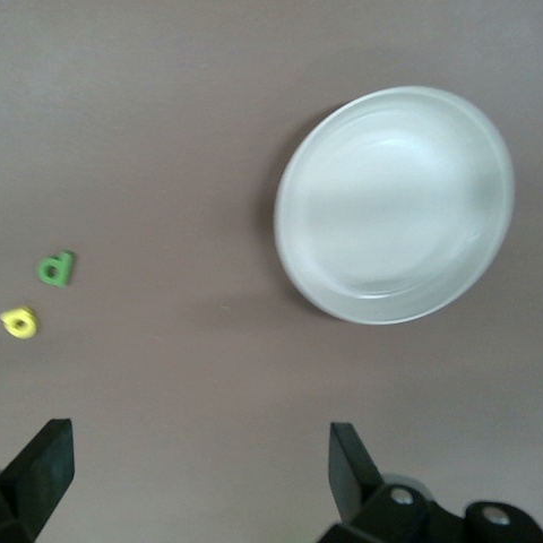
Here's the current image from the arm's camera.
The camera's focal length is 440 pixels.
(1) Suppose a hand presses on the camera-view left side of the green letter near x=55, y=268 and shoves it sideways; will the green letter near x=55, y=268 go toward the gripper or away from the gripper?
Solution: toward the gripper
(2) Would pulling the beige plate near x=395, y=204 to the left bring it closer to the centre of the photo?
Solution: yes
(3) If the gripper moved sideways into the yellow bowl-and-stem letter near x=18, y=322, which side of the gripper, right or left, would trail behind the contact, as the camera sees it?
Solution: right
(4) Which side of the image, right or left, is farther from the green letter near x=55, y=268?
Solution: right
